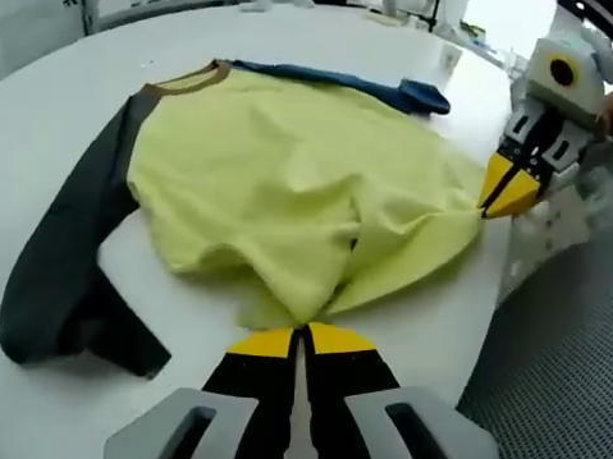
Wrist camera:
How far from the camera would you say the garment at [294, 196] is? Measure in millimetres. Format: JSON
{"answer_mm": 186}

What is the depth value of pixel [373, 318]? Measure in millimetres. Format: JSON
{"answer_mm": 164}

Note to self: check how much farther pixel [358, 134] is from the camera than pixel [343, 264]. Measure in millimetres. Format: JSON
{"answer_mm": 133}

